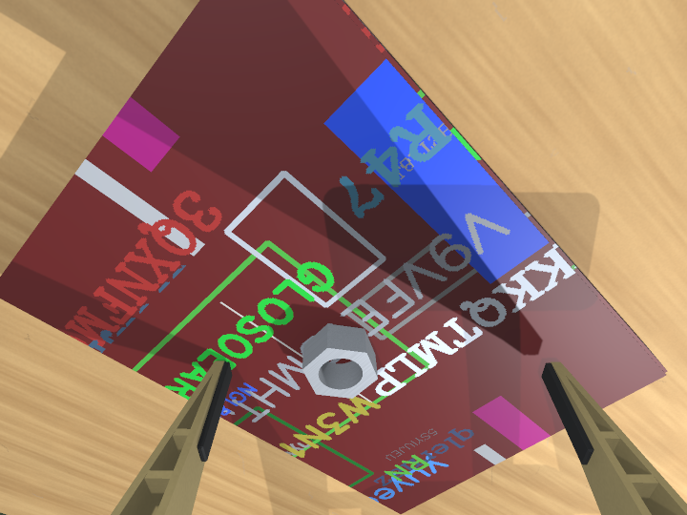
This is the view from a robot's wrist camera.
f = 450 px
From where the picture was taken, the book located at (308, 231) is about 116 millimetres away.
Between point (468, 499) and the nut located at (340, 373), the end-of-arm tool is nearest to the nut located at (340, 373).
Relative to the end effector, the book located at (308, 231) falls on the left.
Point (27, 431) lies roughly 144 millimetres from the fingertips.
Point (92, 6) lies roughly 119 millimetres from the fingertips.
